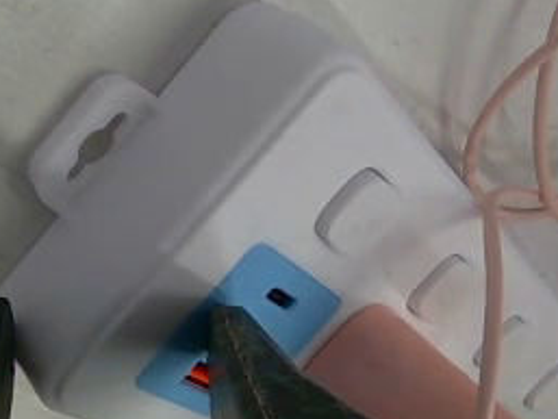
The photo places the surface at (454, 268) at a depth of 18.0 cm.
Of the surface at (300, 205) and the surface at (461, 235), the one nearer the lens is the surface at (300, 205).
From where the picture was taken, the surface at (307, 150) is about 14.0 cm away.
